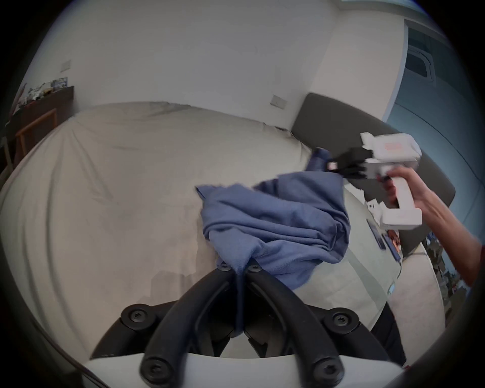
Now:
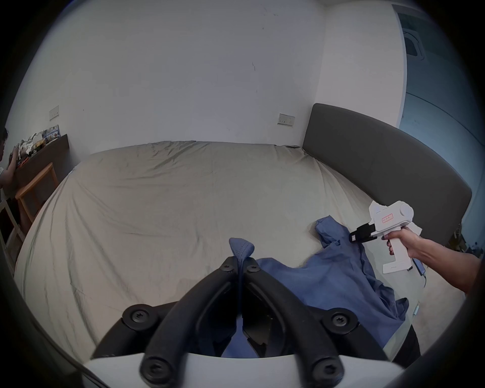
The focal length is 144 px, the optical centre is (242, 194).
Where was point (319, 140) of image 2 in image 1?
[307, 125]
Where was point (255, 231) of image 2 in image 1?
[223, 161]
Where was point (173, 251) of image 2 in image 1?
[147, 160]
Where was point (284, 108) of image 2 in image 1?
[278, 91]
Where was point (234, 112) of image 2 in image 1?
[231, 86]
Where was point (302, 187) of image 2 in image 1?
[278, 151]
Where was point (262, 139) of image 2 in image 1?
[253, 116]
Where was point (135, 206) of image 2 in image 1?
[125, 135]
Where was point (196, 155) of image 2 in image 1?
[188, 114]
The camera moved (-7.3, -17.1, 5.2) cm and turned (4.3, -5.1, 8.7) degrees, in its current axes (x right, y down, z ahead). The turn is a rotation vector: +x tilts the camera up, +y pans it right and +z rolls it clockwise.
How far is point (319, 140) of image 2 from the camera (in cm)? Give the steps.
Same point in image 1: (307, 125)
Lens distortion: too large to triangulate
Estimated depth: about 110.4 cm
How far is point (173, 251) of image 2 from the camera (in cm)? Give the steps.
Same point in image 1: (147, 160)
Lens distortion: too large to triangulate
Estimated depth: about 31.0 cm
